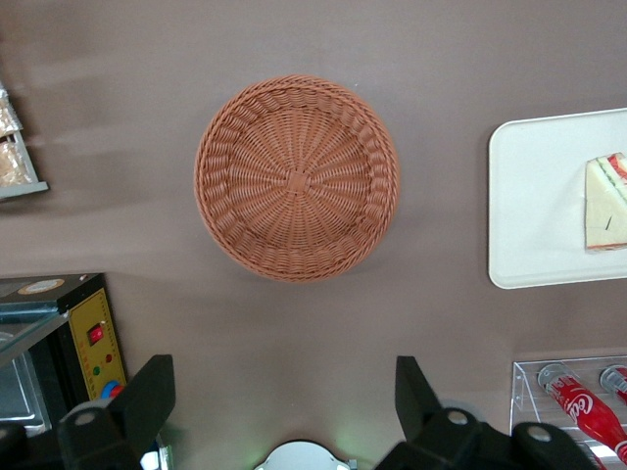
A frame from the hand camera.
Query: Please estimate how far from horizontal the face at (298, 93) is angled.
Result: 63 degrees.
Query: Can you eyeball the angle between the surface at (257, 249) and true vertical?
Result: 36 degrees.
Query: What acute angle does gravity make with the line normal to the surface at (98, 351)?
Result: 89 degrees.
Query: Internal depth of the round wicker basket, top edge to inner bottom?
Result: 5 centimeters.
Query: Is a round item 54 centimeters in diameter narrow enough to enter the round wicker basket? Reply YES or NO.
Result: NO.
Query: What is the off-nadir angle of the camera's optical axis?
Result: 14 degrees.
